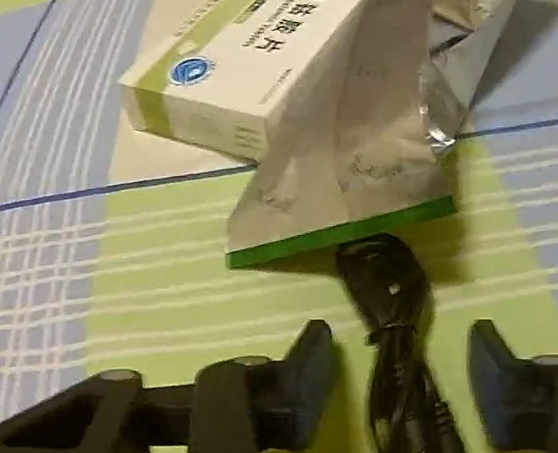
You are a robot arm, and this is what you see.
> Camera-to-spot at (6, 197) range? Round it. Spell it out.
twenty-four centimetres
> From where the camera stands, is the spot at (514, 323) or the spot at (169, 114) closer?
the spot at (514, 323)
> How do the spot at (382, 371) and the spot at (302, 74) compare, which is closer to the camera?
the spot at (382, 371)
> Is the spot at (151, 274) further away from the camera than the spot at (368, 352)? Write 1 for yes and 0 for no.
1
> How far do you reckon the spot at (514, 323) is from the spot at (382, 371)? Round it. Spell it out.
five centimetres
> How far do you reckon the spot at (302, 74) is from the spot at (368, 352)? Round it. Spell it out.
ten centimetres
